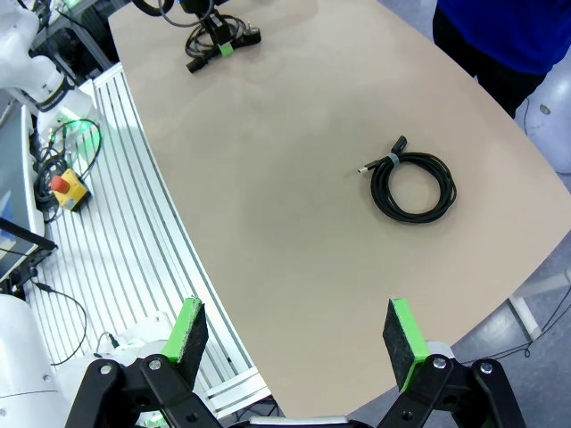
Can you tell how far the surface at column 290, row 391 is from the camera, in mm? The surface at column 290, row 391 appears at a camera distance of 397 mm.
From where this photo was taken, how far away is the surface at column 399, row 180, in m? The surface at column 399, row 180 is at a depth of 0.469 m.
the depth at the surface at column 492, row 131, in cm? The depth of the surface at column 492, row 131 is 47.2 cm.
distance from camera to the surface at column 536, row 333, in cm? The estimated depth of the surface at column 536, row 333 from the camera is 108.5 cm.
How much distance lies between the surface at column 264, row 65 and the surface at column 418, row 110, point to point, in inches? The surface at column 264, row 65 and the surface at column 418, row 110 sit about 12.0 in from each other.
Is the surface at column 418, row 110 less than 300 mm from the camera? no
